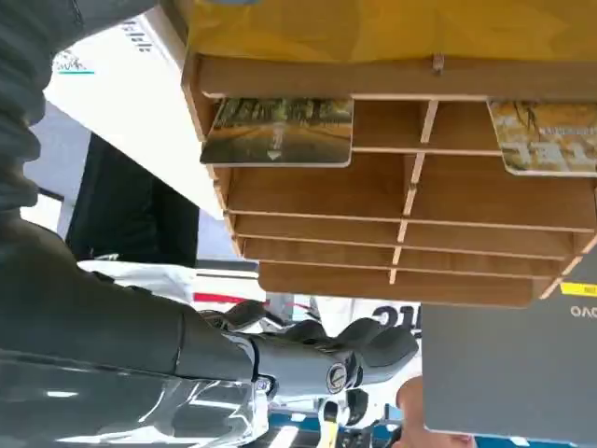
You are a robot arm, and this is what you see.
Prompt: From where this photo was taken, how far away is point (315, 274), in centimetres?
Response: about 29.4 cm

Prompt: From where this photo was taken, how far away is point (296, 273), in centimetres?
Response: about 29.5 cm

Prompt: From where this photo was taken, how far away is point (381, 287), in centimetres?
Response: about 28.7 cm

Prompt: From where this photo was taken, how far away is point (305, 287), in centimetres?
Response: about 29.4 cm

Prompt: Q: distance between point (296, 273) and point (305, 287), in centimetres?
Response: about 1.2 cm

